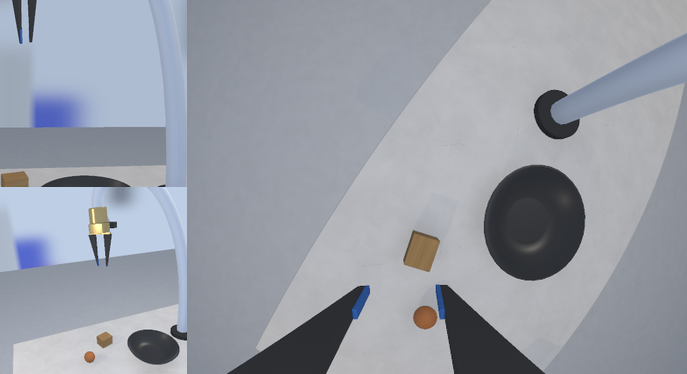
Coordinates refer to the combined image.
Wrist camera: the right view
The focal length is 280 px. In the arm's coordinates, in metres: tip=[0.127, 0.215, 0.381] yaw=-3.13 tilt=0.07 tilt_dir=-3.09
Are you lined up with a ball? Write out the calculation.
Ball: at (424, 318)
Where the gripper would land: (401, 222)
Offset right in the picture ≈ 0.031 m
Offset up in the picture ≈ -0.150 m
Picture right, in the arm's axes = (cos(yaw), sin(yaw)) = (cos(-3.13), sin(-3.13)) = (-1.000, -0.012)
Picture up, in the arm's axes = (-sin(yaw), cos(yaw)) = (0.012, -1.000)
Move = offset right · picture right + offset up · picture up = 0.031 · (-1.000, -0.012) + (-0.150) · (0.012, -1.000) = (-0.033, 0.150) m
Target = tip + move = (0.127, 0.215) + (-0.033, 0.150) = (0.094, 0.365) m
Distance to move = √((-0.033)² + 0.150²) = 0.154 m
Lined up (within 0.02 m)? 0.154 ≥ 0.02, so no
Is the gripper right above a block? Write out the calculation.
Block: at (420, 250)
Where the gripper would land: (401, 222)
Offset right in the picture ≈ 0.028 m
Offset up in the picture ≈ -0.041 m
Picture right, in the arm's axes = (cos(yaw), sin(yaw)) = (cos(-3.13), sin(-3.13)) = (-1.000, -0.012)
Picture up, in the arm's axes = (-sin(yaw), cos(yaw)) = (0.012, -1.000)
Move = offset right · picture right + offset up · picture up = 0.028 · (-1.000, -0.012) + (-0.041) · (0.012, -1.000) = (-0.028, 0.041) m
Target = tip + move = (0.127, 0.215) + (-0.028, 0.041) = (0.099, 0.256) m
Distance to move = √((-0.028)² + 0.041²) = 0.050 m
Lined up (within 0.02 m)? 0.050 ≥ 0.02, so no
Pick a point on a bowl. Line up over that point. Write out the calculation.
Bowl: at (533, 222)
Where the gripper would land: (401, 222)
Offset right in the picture ≈ 0.226 m
Offset up in the picture ≈ -0.009 m
Picture right, in the arm's axes = (cos(yaw), sin(yaw)) = (cos(-3.13), sin(-3.13)) = (-1.000, -0.012)
Picture up, in the arm's axes = (-sin(yaw), cos(yaw)) = (0.012, -1.000)
Move = offset right · picture right + offset up · picture up = 0.226 · (-1.000, -0.012) + (-0.009) · (0.012, -1.000) = (-0.226, 0.006) m
Target = tip + move = (0.127, 0.215) + (-0.226, 0.006) = (-0.099, 0.221) m
Distance to move = √((-0.226)² + 0.006²) = 0.226 m
Lined up already (within 0.02 m)? 0.226 ≥ 0.02, so no
